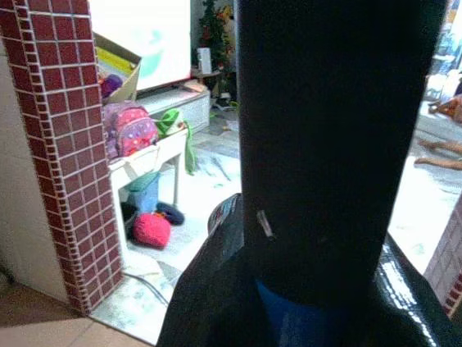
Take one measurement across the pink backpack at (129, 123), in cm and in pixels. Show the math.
True span: about 17.7 cm
Opposite edges: (126, 101), (134, 152)
Span in pixels = sqrt((134 - 126)^2 + (152 - 101)^2) = 52 px
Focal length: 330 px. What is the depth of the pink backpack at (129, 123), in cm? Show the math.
Distance from the camera = focal length * true span / span in pixels = 330 * 17.7 / 52 = 112.3 cm
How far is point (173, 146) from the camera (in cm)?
130.2
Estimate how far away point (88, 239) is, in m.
0.937
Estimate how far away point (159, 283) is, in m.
1.149
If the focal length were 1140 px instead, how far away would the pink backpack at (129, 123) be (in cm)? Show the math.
Distance from the camera = focal length * true span / span in pixels = 1140 * 17.7 / 52 = 388.0 cm
